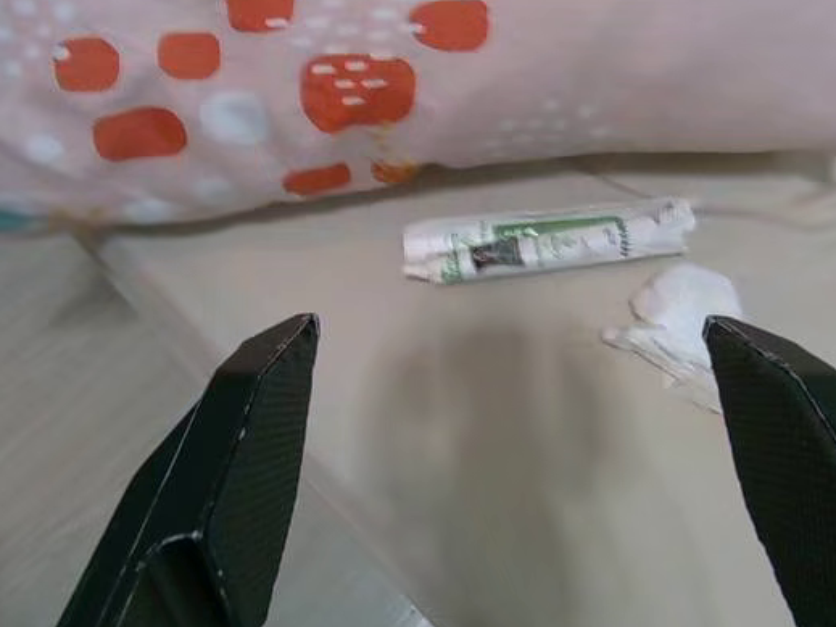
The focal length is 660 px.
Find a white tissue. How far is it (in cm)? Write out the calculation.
Pixel: (674, 307)
Edges: (663, 370), (728, 280)
Apparent size = sqrt((728 - 663)**2 + (370 - 280)**2) = 111 px
Actual size ~ 5.3 cm
Distance = focal length * actual size / apparent size = 660 * 5.3 / 111 = 31.5 cm
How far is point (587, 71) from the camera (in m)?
0.267
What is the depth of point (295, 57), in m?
0.252
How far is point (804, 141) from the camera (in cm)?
30.0
